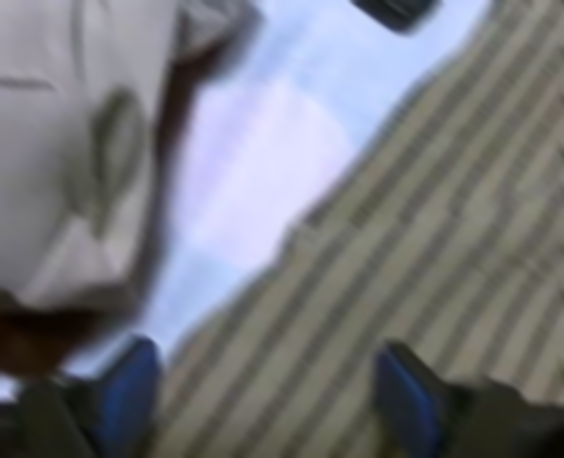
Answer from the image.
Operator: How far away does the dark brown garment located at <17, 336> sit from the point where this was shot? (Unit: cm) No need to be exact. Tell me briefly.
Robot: 20cm from the camera.
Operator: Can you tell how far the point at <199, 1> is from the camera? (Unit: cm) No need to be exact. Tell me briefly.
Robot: Its depth is about 20cm.
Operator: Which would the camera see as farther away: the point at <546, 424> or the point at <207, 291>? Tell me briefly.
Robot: Farther: the point at <207, 291>
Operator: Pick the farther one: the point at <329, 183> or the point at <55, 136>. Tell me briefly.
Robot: The farther one is the point at <329, 183>.
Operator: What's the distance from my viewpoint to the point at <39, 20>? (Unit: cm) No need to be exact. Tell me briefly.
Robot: The camera is 13cm from the point at <39, 20>.
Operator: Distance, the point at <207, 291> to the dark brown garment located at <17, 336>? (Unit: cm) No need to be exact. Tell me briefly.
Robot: About 7cm, straight-line.
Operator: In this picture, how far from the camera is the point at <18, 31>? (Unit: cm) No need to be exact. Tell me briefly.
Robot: The point at <18, 31> sits about 13cm away.
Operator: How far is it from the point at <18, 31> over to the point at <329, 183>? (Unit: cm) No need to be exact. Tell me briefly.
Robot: Best guess: 13cm.
